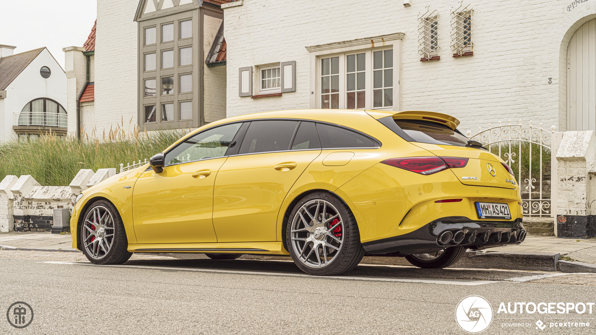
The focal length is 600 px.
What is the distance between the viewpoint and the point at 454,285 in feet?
16.0

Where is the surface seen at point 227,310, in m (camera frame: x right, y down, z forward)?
(-0.47, 0.96, 4.01)

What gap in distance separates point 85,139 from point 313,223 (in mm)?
13268

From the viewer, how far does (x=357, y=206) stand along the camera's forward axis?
5223 mm

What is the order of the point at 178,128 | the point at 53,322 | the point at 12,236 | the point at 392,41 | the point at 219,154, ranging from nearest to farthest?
the point at 53,322 → the point at 219,154 → the point at 12,236 → the point at 392,41 → the point at 178,128

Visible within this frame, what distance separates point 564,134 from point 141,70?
16790 millimetres

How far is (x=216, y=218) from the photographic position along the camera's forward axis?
6168 millimetres

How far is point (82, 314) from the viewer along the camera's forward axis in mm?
3969

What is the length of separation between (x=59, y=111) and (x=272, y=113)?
43.2 m

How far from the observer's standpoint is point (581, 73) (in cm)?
1290

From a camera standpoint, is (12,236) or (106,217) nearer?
(106,217)

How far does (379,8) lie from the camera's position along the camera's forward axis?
49.4 feet

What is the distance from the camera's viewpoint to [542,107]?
506 inches

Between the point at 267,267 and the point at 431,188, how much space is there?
8.25 feet

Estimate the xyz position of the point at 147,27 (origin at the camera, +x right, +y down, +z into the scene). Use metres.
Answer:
(-5.57, -5.21, 22.25)

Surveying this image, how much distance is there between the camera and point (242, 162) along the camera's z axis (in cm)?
615

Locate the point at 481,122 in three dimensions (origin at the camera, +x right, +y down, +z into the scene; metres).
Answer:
(4.15, -1.02, 13.56)

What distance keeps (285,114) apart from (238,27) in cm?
1223

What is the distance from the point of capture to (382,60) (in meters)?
15.2

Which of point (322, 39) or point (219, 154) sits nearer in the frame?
point (219, 154)

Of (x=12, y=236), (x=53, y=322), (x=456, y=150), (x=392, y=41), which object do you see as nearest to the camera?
(x=53, y=322)

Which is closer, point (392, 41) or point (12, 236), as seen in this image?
point (12, 236)

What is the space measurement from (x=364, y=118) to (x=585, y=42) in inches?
367
